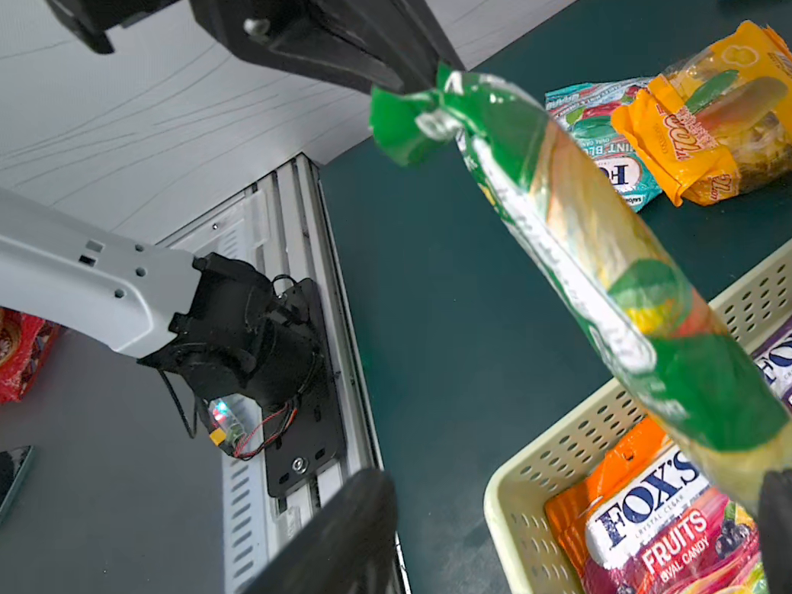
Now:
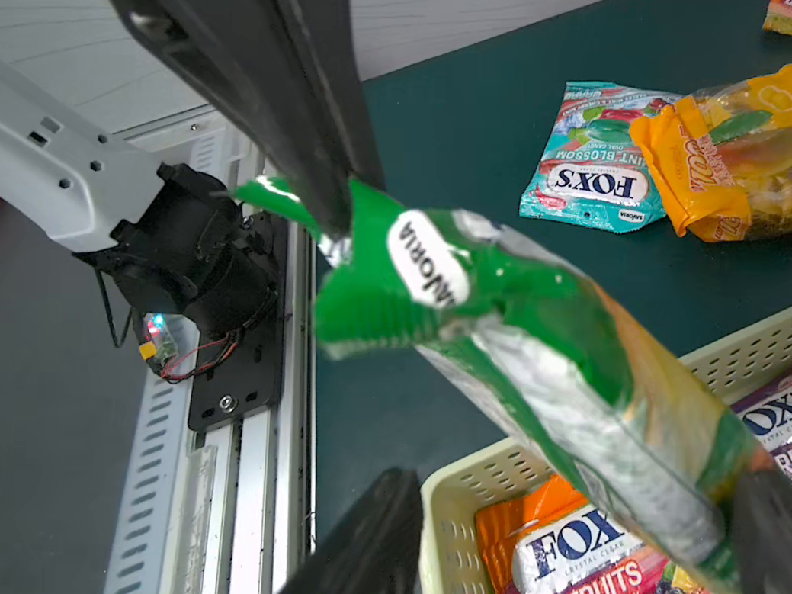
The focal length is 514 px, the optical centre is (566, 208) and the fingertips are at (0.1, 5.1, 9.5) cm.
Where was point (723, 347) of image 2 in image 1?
[734, 293]
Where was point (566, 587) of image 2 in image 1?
[639, 549]
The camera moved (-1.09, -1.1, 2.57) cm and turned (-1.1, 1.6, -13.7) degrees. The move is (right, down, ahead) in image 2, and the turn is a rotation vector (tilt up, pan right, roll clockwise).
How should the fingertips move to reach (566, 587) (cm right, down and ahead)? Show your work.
Match in image 1: (639, 549)
Lens distortion: small
With the camera's turn undone = (639, 549) rotated by (1.1, -1.6, 13.7) degrees = (543, 540)
Shift in y = 540 - 587 = -47 px
Pixels from centre = 540 - 208 = 332 px
Depth = (focal length · move down - pixels from centre · move ahead) / shift = (514 · (-1.1) - 332 · 2.57) / (-47) = (-565.4 - 853.24) / (-47) = -1418.64 / (-47) = 30.2 cm
Right of the camera ≈ 0.0 cm
Down from the camera ≈ 20.8 cm
Offset = (right, down, depth) - fingertips = (0.0, 20.8, 30.2) - (0.1, 5.1, 9.5) = (-0.1, 15.7, 20.7) cm
Between the fingers? no
